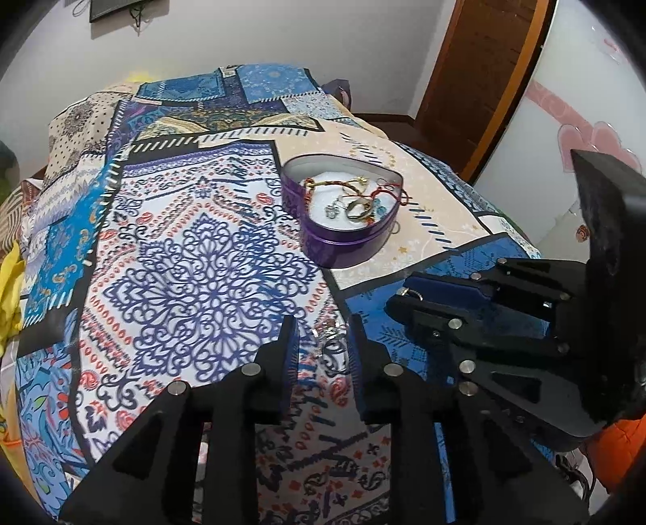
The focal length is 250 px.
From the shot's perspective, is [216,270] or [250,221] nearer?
[216,270]

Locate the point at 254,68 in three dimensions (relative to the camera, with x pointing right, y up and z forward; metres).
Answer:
(-0.200, 0.552, 0.533)

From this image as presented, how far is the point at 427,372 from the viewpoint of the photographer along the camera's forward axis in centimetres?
12.8

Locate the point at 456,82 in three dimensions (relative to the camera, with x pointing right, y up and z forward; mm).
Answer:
(990, 1326, 1300)

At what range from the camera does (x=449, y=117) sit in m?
1.512

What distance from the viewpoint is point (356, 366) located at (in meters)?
0.087

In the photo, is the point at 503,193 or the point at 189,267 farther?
the point at 503,193

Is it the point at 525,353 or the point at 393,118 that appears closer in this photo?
the point at 525,353

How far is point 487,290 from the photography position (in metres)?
0.124

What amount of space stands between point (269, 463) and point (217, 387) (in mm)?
43

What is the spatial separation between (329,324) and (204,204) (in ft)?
0.450

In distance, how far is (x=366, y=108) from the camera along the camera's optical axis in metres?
1.661

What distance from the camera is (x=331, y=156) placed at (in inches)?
8.13

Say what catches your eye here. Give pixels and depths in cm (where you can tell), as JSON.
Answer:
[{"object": "open purple heart-shaped tin", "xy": [343, 242], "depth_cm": 15.4}, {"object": "wooden door", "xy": [485, 80], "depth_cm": 108.6}, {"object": "silver ring", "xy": [333, 349]}]

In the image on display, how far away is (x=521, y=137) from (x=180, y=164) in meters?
1.197

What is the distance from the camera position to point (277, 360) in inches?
3.36

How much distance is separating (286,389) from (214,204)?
164 millimetres

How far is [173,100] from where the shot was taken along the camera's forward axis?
450 millimetres
